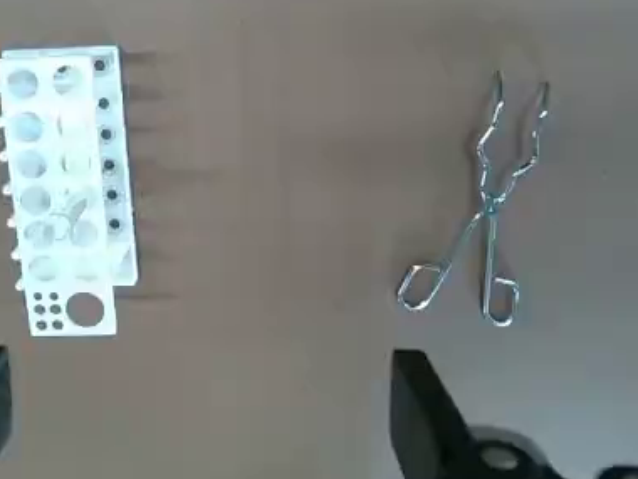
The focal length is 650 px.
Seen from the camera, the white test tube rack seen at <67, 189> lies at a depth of 49.4 cm.
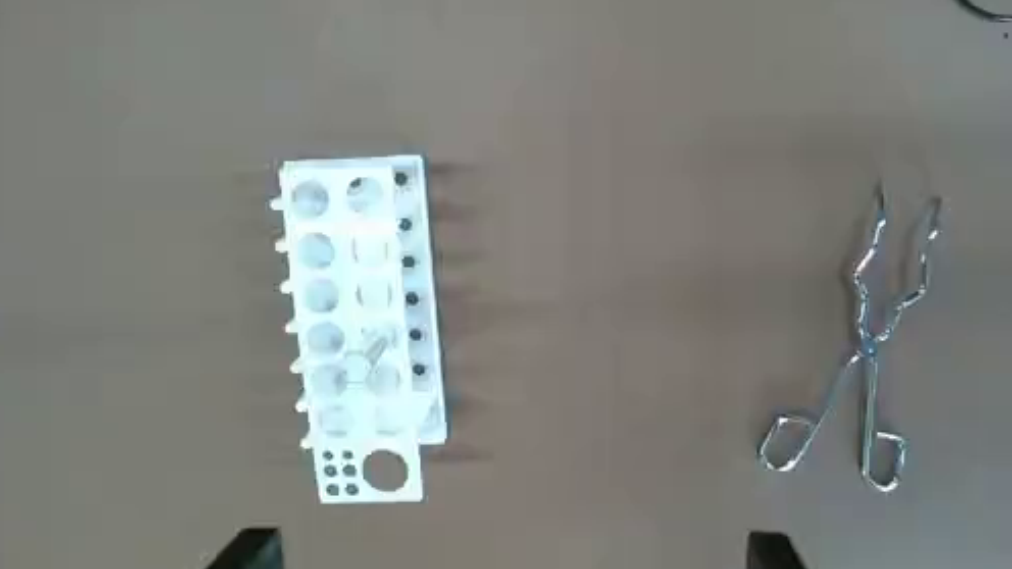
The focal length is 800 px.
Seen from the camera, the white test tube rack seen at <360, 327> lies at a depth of 50.0 cm.
